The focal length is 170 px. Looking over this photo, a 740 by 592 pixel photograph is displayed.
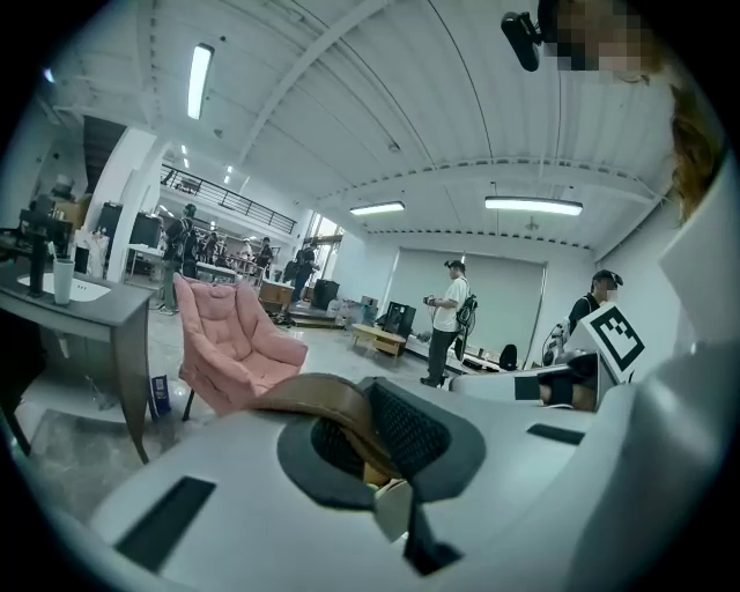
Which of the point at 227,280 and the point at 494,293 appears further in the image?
the point at 494,293

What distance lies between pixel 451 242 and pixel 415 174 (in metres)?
1.933

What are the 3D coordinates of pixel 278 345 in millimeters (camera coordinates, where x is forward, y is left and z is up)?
(1034, 596, -332)

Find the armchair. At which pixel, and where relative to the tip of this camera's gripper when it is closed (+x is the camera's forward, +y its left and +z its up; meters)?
(226, 341), offset (0.766, 0.892, -0.240)

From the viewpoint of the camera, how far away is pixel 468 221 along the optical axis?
9.323 ft

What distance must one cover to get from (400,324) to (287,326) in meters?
2.149

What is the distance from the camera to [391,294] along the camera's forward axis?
441.7 centimetres

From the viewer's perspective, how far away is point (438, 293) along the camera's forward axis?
12.344ft

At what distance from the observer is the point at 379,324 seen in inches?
154.47

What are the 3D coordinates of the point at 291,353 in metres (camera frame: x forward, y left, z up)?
(1.028, 0.497, -0.378)

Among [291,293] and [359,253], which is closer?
[291,293]

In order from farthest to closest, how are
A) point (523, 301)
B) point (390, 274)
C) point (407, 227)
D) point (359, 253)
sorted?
point (359, 253) > point (390, 274) > point (407, 227) > point (523, 301)

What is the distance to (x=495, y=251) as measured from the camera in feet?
9.866

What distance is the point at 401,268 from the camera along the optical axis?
4.351m

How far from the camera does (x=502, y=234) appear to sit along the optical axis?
279.1 cm

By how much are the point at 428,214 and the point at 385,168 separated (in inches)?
51.66

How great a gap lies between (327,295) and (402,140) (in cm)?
387.4

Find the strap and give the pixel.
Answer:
(328,405)

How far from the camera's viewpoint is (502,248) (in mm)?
2923
